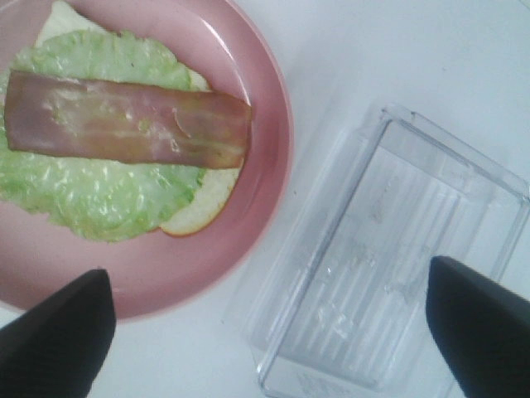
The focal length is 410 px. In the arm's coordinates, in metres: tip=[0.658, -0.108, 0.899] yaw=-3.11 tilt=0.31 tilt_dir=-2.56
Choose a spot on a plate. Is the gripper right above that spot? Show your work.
Plate: at (157, 269)
Spot straight below the gripper: (199, 190)
Gap right in the picture ~ -0.027 m
Gap up in the picture ~ -0.051 m
Picture right, in the arm's axes = (cos(yaw), sin(yaw)) = (cos(-3.11), sin(-3.11)) = (-1.000, -0.032)
Picture up, in the arm's axes = (-sin(yaw), cos(yaw)) = (0.032, -1.000)
Move = gap right * picture right + gap up * picture up = -0.027 * (-1.000, -0.032) + (-0.051) * (0.032, -1.000) = (0.025, 0.052) m
New position = tip + move = (0.658, -0.108) + (0.025, 0.052) = (0.683, -0.056) m
Distance to move = sqrt(0.025**2 + 0.052**2) = 0.058 m
Lined up (within 0.02 m)? 0.058 >= 0.02, so no
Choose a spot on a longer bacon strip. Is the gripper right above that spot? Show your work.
Longer bacon strip: at (55, 116)
Spot straight below the gripper: (199, 190)
Gap right in the picture ~ -0.074 m
Gap up in the picture ~ 0.044 m
Picture right, in the arm's axes = (cos(yaw), sin(yaw)) = (cos(-3.11), sin(-3.11)) = (-1.000, -0.032)
Picture up, in the arm's axes = (-sin(yaw), cos(yaw)) = (0.032, -1.000)
Move = gap right * picture right + gap up * picture up = -0.074 * (-1.000, -0.032) + 0.044 * (0.032, -1.000) = (0.075, -0.042) m
New position = tip + move = (0.658, -0.108) + (0.075, -0.042) = (0.733, -0.150) m
Distance to move = sqrt(0.075**2 + (-0.042)**2) = 0.086 m
Lined up (within 0.02 m)? 0.086 >= 0.02, so no
